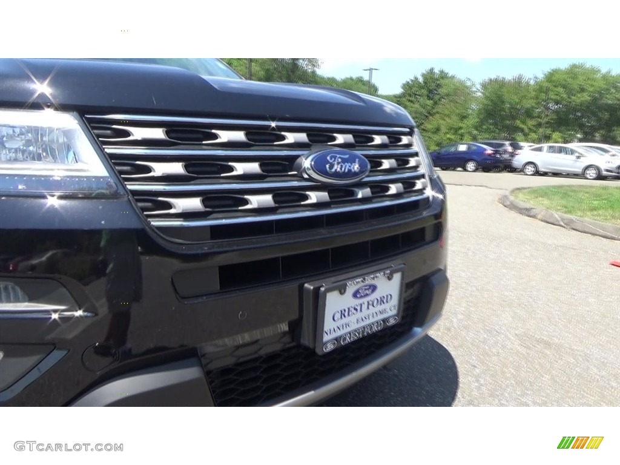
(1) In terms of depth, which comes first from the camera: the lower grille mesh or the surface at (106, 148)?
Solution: The surface at (106, 148).
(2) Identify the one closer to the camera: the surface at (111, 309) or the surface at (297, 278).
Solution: The surface at (111, 309).
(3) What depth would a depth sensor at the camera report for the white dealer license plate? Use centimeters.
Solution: 215 cm.
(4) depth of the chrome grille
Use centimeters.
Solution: 193 cm.
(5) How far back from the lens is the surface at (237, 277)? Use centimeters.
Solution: 188 cm.
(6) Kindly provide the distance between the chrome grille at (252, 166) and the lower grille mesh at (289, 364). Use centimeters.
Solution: 61 cm.
